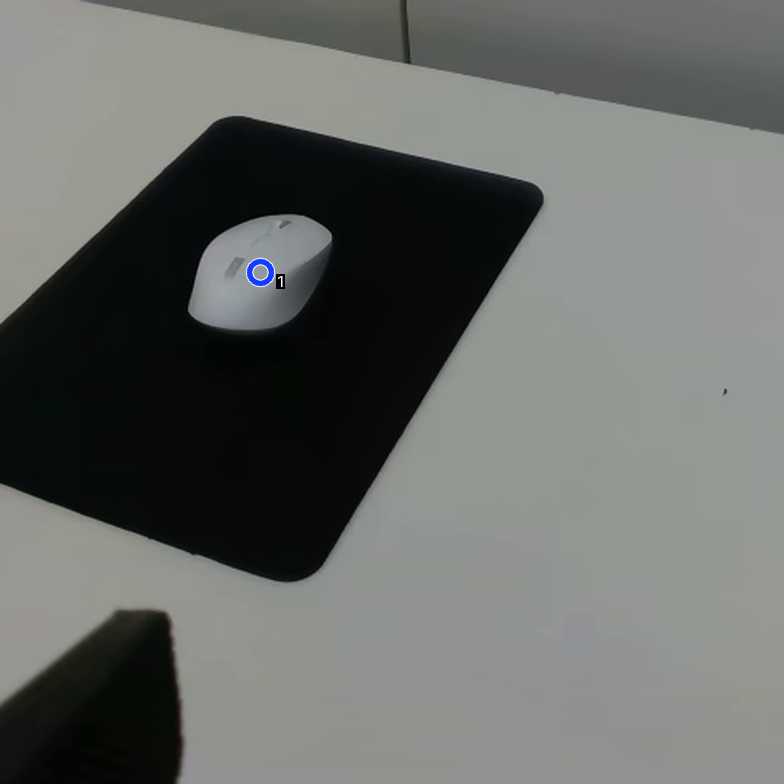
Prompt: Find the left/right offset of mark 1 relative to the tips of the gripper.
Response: 9.7 cm left

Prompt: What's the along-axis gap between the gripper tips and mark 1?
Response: 41.8 cm

